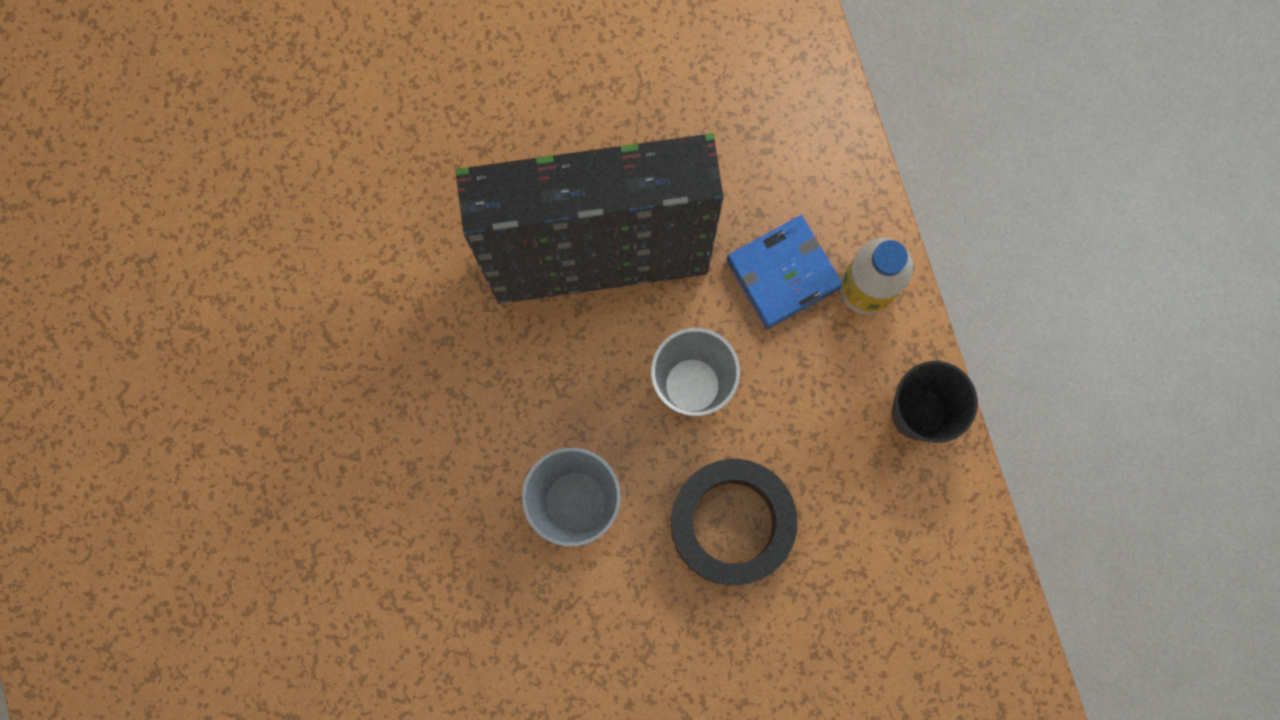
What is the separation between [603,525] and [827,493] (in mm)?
223

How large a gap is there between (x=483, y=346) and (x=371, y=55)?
0.314m

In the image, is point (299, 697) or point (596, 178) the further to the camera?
point (299, 697)

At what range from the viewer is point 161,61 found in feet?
4.851

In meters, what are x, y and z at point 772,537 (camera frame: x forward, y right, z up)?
(1.370, 0.121, -0.163)

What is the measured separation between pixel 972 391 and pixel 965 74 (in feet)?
3.280

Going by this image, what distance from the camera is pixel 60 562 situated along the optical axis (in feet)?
4.605

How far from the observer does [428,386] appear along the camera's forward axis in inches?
56.25

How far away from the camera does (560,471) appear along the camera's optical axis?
4.569 feet

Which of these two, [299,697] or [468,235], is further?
[299,697]

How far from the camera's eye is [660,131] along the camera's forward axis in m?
1.467

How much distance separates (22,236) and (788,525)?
0.788 meters

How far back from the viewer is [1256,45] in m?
2.221

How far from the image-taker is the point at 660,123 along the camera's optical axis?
1.468 metres

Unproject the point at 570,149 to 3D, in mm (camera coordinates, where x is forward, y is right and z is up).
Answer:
(1464, -68, 206)

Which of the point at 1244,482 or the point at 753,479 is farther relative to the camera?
the point at 1244,482

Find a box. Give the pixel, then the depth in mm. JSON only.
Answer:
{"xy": [593, 217], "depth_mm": 1165}

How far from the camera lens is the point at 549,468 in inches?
53.64
